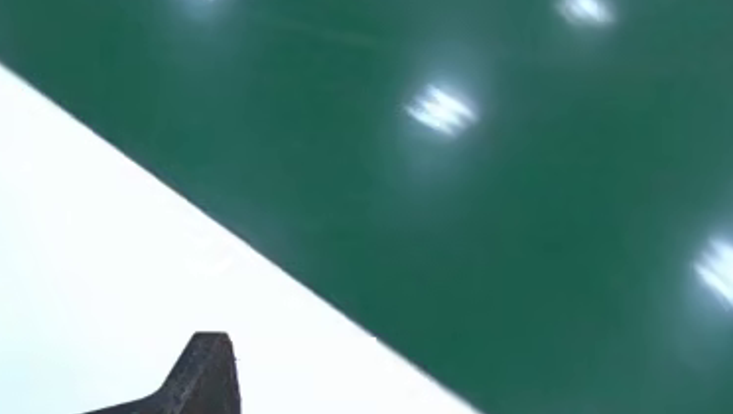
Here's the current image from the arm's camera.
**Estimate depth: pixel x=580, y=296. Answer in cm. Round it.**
The camera is 60 centimeters from pixel x=580, y=296.

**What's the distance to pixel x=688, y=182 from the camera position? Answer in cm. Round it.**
68 centimeters or so.

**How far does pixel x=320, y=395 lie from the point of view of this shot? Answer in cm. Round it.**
Somewhere near 55 centimeters.

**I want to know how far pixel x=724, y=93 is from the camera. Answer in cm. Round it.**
The camera is 75 centimeters from pixel x=724, y=93.

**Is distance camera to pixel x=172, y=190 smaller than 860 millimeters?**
Yes

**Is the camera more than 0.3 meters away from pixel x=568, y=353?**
Yes

